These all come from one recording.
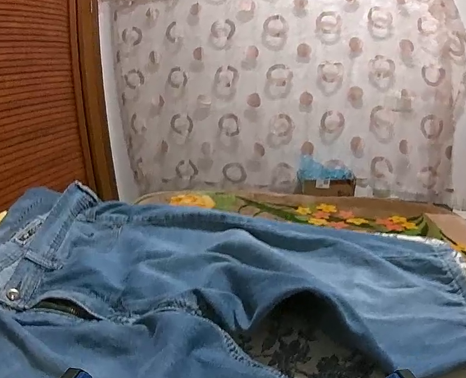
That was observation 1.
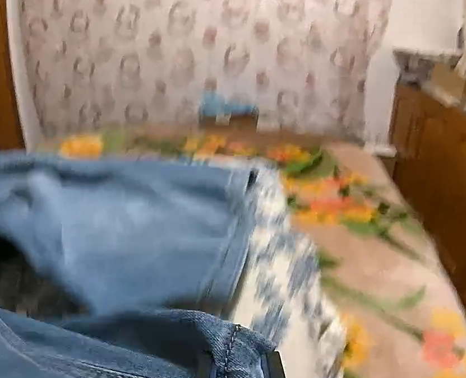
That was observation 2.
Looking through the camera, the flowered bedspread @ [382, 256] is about 69 cm away.
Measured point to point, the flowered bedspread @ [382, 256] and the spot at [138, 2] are 188 cm apart.
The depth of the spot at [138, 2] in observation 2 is 179 cm.
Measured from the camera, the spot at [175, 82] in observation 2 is 199 cm away.
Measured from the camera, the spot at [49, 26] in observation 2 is 182 cm away.
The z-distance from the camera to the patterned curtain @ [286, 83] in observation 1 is 199 cm.
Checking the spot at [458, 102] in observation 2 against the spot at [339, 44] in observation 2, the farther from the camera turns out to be the spot at [339, 44] in observation 2.
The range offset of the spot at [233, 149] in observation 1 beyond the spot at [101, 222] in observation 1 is 168 cm.
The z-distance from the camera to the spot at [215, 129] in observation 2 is 183 cm.
